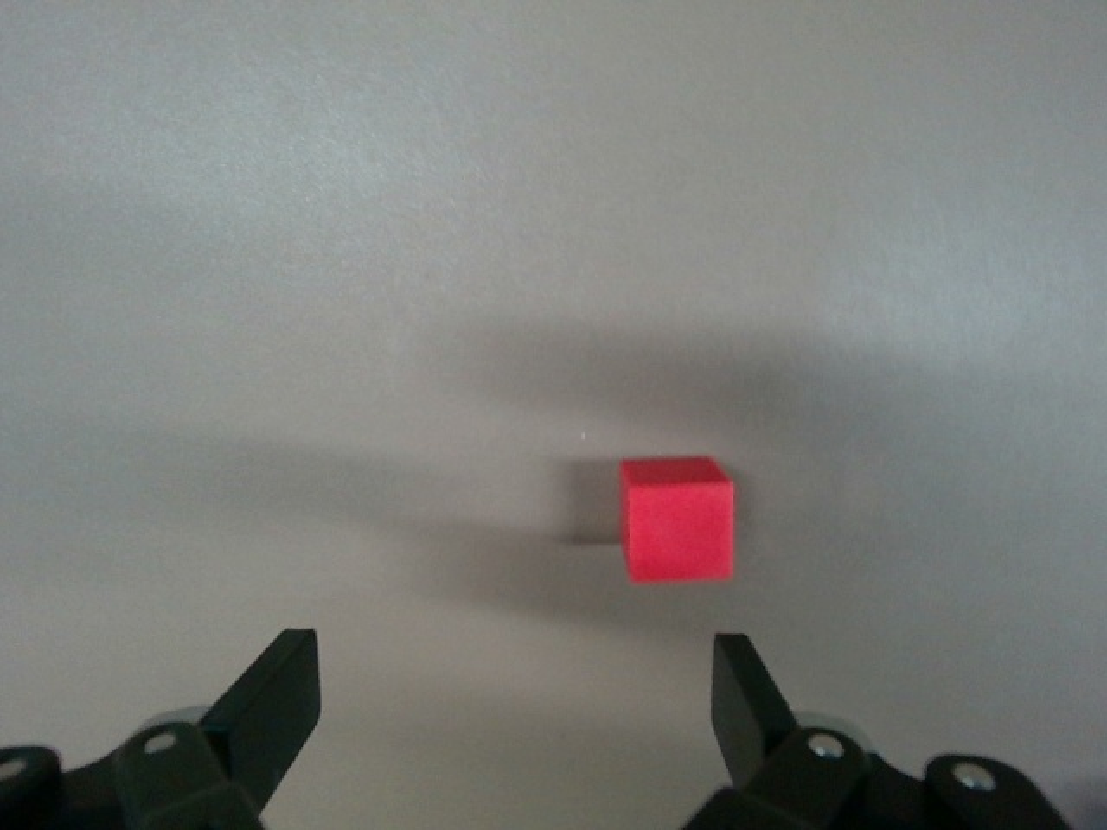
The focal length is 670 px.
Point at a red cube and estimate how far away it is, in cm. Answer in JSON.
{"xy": [678, 500], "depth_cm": 21.3}
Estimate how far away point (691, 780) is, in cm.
27.8
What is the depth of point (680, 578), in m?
0.22
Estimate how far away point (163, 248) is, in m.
0.23
